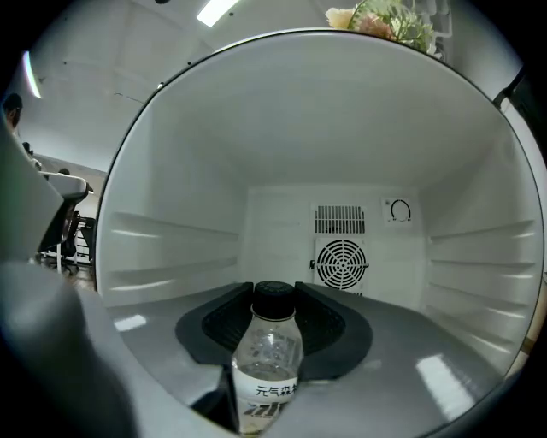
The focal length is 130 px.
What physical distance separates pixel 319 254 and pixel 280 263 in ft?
0.210

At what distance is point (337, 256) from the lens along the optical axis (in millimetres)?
186

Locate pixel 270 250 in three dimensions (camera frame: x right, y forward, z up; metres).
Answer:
(-0.006, 0.214, -0.055)

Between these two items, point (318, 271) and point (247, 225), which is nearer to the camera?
point (318, 271)

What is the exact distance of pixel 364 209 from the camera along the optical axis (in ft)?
0.627

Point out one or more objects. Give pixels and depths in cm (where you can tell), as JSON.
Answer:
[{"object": "drink bottle", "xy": [267, 358]}, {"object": "round fan grille", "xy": [342, 264], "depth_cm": 18.3}, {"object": "mini fridge", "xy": [188, 215]}, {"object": "small dial", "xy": [399, 209]}]

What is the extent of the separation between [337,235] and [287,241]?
0.266 ft

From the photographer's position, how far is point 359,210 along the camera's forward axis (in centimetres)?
19.3

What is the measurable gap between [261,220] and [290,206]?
0.057 metres

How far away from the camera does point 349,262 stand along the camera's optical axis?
0.591ft

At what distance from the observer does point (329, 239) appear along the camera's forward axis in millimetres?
194

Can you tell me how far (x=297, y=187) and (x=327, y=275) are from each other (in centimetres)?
15.6

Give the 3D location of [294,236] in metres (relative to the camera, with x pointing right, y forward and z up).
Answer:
(0.033, 0.209, -0.031)

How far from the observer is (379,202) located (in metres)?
0.185

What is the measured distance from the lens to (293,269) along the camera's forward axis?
0.656 feet

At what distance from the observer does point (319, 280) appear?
7.37 inches
